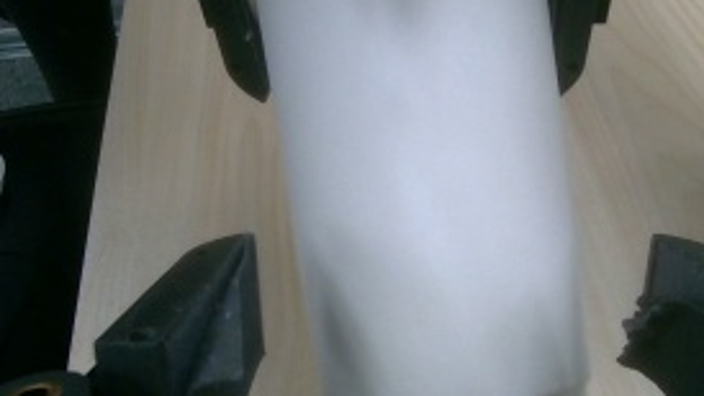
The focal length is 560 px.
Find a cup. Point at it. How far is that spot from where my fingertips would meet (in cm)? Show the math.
Where the fingertips would meet: at (444, 261), depth ~ 11.2 cm
Cup: at (430, 178), depth ~ 10.0 cm
Forward = object depth - fingertip depth = 10.0 - 11.2 = -1.2 cm
Right of the fingertips ~ -0.3 cm
Down from the fingertips ~ -1.6 cm
Straight-line distance = sqrt(forward**2 + right**2 + down**2) = sqrt((-1.2)**2 + (-0.3)**2 + (-1.6)**2) = 2.0 cm
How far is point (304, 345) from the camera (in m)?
0.193
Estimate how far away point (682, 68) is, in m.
0.271
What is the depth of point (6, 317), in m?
0.224
